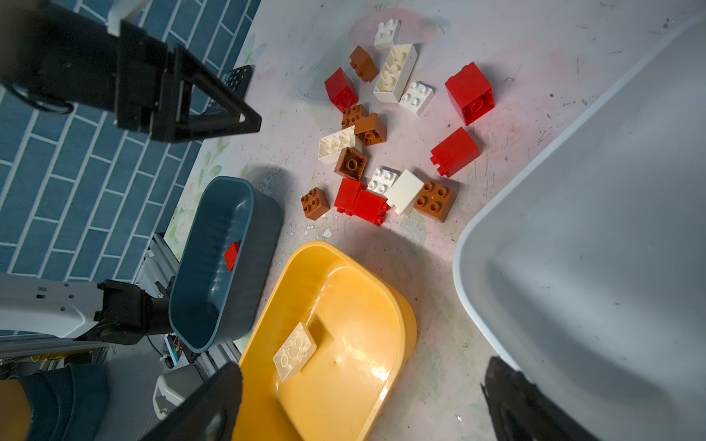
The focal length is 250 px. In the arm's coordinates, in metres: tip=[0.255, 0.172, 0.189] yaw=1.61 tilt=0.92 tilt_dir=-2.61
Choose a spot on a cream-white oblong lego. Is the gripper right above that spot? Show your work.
Cream-white oblong lego: at (298, 350)
Where the gripper would land: (455, 336)
Offset right in the image ≈ -0.187 m
Offset up in the image ≈ -0.020 m
Image right, in the arm's axes = (cos(yaw), sin(yaw)) = (cos(1.61), sin(1.61)) = (-0.039, 0.999)
Image up, in the arm's axes = (-sin(yaw), cos(yaw)) = (-0.999, -0.039)
Move = offset right × image right + offset up × image up = -0.187 × (-0.039, 0.999) + (-0.020) × (-0.999, -0.039) = (0.027, -0.186) m
Goal = tip + move = (0.255, 0.172) + (0.027, -0.186) = (0.282, -0.014) m
Distance to move = √(0.027² + (-0.186)²) = 0.188 m
Lined up (within 0.02 m)? 0.188 ≥ 0.02, so no
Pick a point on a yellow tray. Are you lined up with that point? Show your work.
Yellow tray: at (356, 316)
Where the gripper would land: (455, 336)
Offset right in the image ≈ -0.109 m
Offset up in the image ≈ 0.017 m
Image right, in the arm's axes = (cos(yaw), sin(yaw)) = (cos(1.61), sin(1.61)) = (-0.039, 0.999)
Image up, in the arm's axes = (-sin(yaw), cos(yaw)) = (-0.999, -0.039)
Move = offset right × image right + offset up × image up = -0.109 × (-0.039, 0.999) + 0.017 × (-0.999, -0.039) = (-0.013, -0.110) m
Goal = tip + move = (0.255, 0.172) + (-0.013, -0.110) = (0.242, 0.062) m
Distance to move = √((-0.013)² + (-0.110)²) = 0.111 m
Lined up (within 0.02 m)? 0.111 ≥ 0.02, so no
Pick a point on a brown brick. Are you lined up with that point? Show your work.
Brown brick: at (314, 203)
Where the gripper would land: (455, 336)
Offset right in the image ≈ -0.162 m
Offset up in the image ≈ 0.157 m
Image right, in the arm's axes = (cos(yaw), sin(yaw)) = (cos(1.61), sin(1.61)) = (-0.039, 0.999)
Image up, in the arm's axes = (-sin(yaw), cos(yaw)) = (-0.999, -0.039)
Move = offset right × image right + offset up × image up = -0.162 × (-0.039, 0.999) + 0.157 × (-0.999, -0.039) = (-0.151, -0.168) m
Goal = tip + move = (0.255, 0.172) + (-0.151, -0.168) = (0.104, 0.004) m
Distance to move = √((-0.151)² + (-0.168)²) = 0.226 m
Lined up (within 0.02 m)? 0.226 ≥ 0.02, so no
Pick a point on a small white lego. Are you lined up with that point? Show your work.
Small white lego: at (388, 29)
Where the gripper would land: (455, 336)
Offset right in the image ≈ -0.042 m
Offset up in the image ≈ 0.392 m
Image right, in the arm's axes = (cos(yaw), sin(yaw)) = (cos(1.61), sin(1.61)) = (-0.039, 0.999)
Image up, in the arm's axes = (-sin(yaw), cos(yaw)) = (-0.999, -0.039)
Move = offset right × image right + offset up × image up = -0.042 × (-0.039, 0.999) + 0.392 × (-0.999, -0.039) = (-0.390, -0.057) m
Goal = tip + move = (0.255, 0.172) + (-0.390, -0.057) = (-0.135, 0.115) m
Distance to move = √((-0.390)² + (-0.057)²) = 0.394 m
Lined up (within 0.02 m)? 0.394 ≥ 0.02, so no
